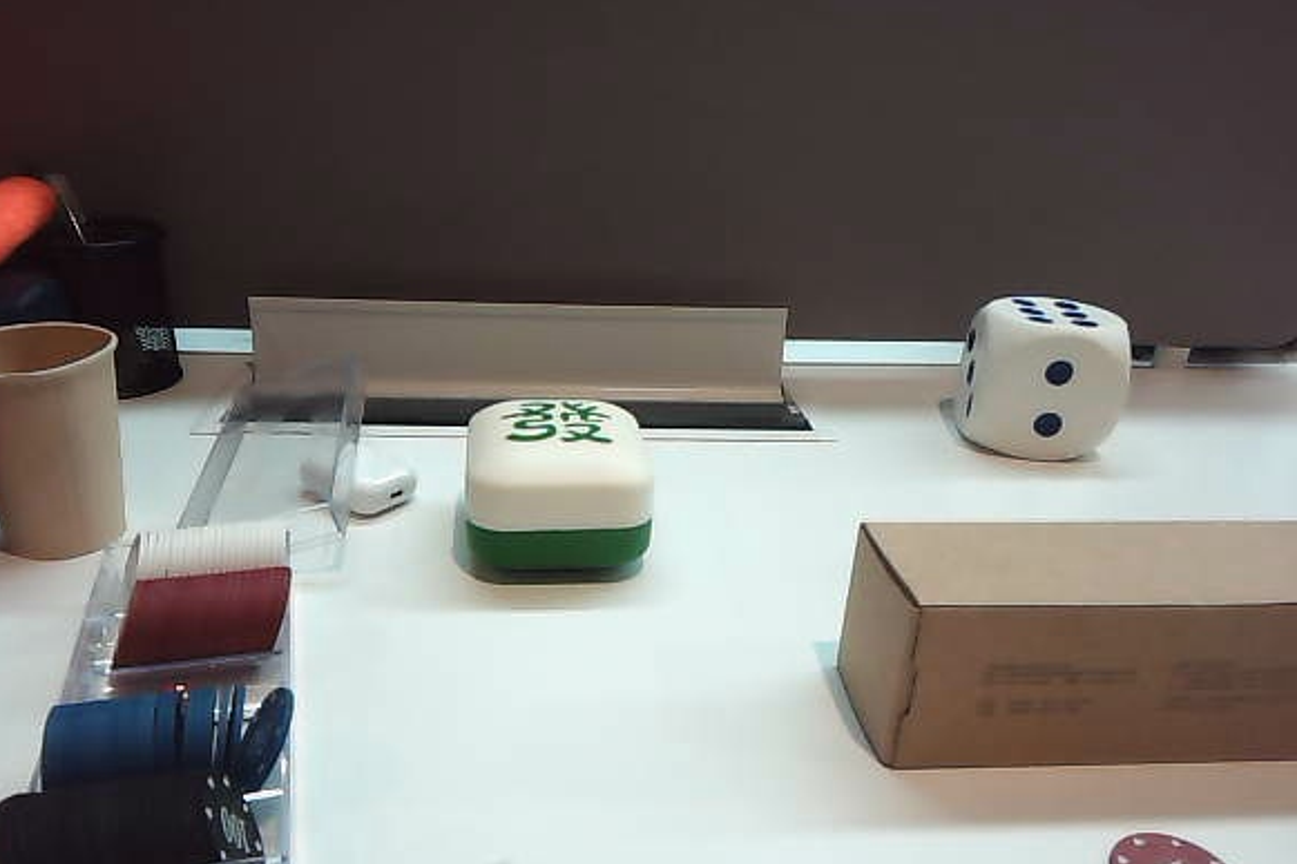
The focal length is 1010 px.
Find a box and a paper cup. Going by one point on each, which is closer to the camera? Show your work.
Box: pixel (1072, 641), depth ≈ 34.5 cm
Paper cup: pixel (36, 432), depth ≈ 44.1 cm
Depths: 34.5 < 44.1
Closer to the camera: box
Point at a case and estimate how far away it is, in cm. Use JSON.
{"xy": [373, 490], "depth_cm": 51.8}
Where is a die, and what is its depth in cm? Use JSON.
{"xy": [1045, 373], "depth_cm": 59.6}
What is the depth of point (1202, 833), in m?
0.340
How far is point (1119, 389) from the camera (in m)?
0.600
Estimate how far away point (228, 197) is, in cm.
68.0
